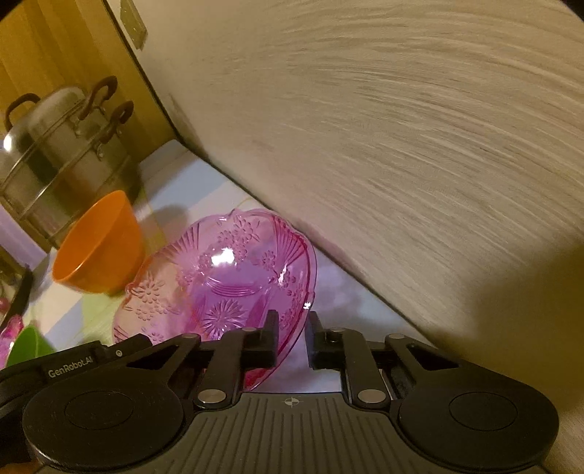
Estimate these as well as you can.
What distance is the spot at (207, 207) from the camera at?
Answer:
34.7 cm
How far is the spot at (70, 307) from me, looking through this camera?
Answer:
33.4 cm
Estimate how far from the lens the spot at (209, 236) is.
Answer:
23.2 cm
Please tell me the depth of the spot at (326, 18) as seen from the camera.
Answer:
7.1 cm
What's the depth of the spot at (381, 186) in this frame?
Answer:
12.0 cm
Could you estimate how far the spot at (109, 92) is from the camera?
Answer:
33.2 cm
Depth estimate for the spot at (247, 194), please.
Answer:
33.7 cm
